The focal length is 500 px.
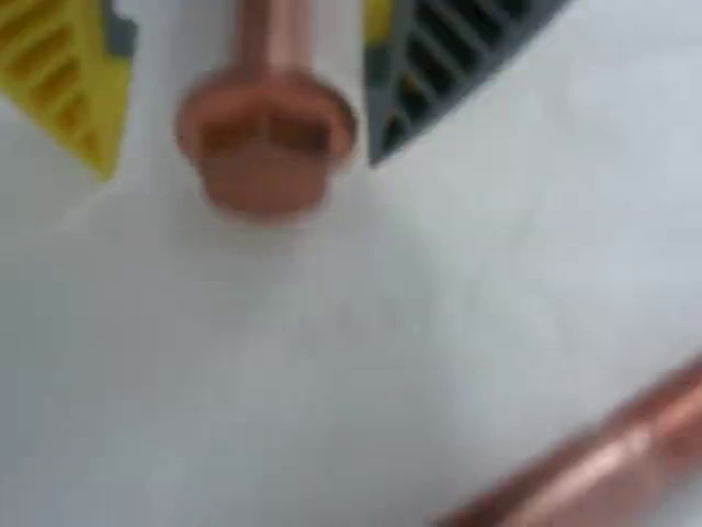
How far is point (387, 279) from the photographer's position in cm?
13.7

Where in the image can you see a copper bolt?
[267, 143]

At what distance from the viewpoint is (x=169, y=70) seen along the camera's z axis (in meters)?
0.120

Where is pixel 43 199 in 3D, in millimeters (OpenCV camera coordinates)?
(-77, -15, 130)

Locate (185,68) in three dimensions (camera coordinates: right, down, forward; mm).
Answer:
(-37, -45, 120)

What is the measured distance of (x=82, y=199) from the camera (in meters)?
0.130

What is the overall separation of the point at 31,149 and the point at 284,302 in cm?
7.5

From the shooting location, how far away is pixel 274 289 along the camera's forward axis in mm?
138

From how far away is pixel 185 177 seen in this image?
128mm

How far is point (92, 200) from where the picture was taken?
0.427ft

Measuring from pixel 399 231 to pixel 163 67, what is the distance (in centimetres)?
7.1

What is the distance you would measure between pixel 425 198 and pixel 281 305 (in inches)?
1.94

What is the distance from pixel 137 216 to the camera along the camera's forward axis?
0.132 m

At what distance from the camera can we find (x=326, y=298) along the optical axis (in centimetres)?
13.9
